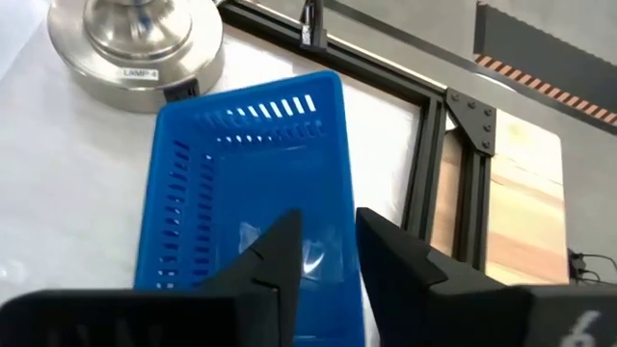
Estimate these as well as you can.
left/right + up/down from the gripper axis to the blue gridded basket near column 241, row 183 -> The gripper should go 2.2 in to the left and 1.1 in down.
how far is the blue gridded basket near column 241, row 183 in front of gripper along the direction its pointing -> The blue gridded basket near column 241, row 183: 4.2 in.
